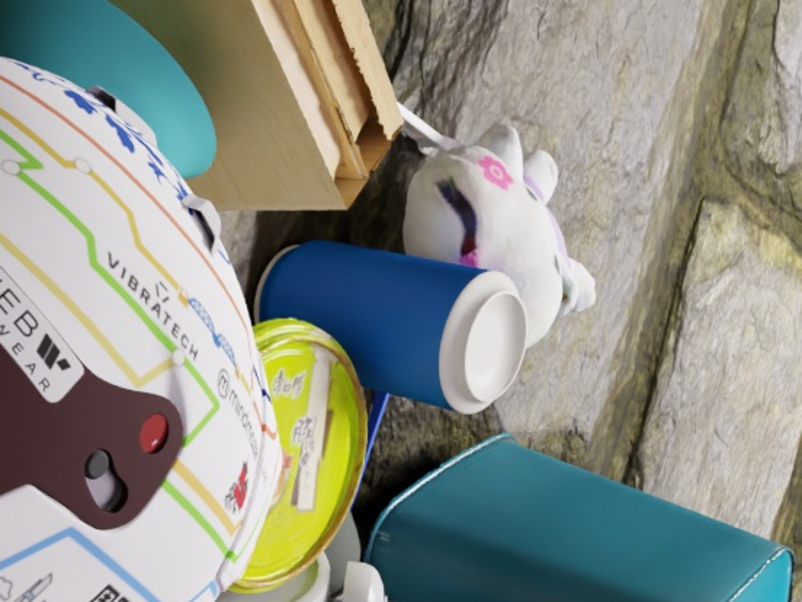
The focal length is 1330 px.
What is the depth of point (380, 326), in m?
0.724
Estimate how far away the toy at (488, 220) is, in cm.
84.9
